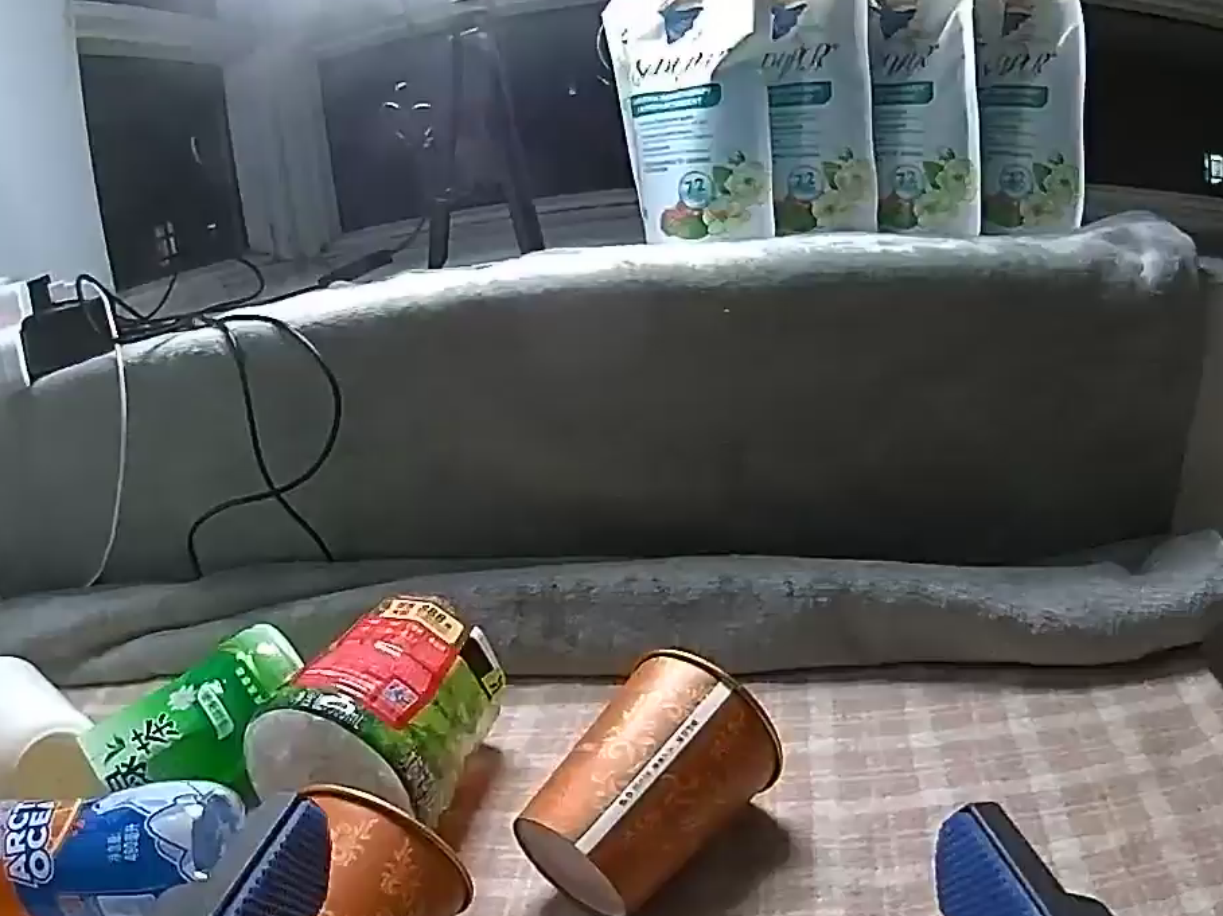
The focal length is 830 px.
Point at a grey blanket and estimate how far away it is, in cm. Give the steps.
Position in the image: (759, 614)
Endpoints: (591, 563), (595, 675)
Size in the image = √((595 - 591)² + (675 - 563)²) = 112 px
Real size ≈ 5.6 cm
Distance = focal length · real size / size in the image = 830 · 5.6 / 112 = 41.5 cm
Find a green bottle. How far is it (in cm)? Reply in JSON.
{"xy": [184, 729], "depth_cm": 33.2}
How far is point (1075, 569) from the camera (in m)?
0.38
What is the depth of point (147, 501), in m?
0.46
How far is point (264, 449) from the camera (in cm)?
43.5
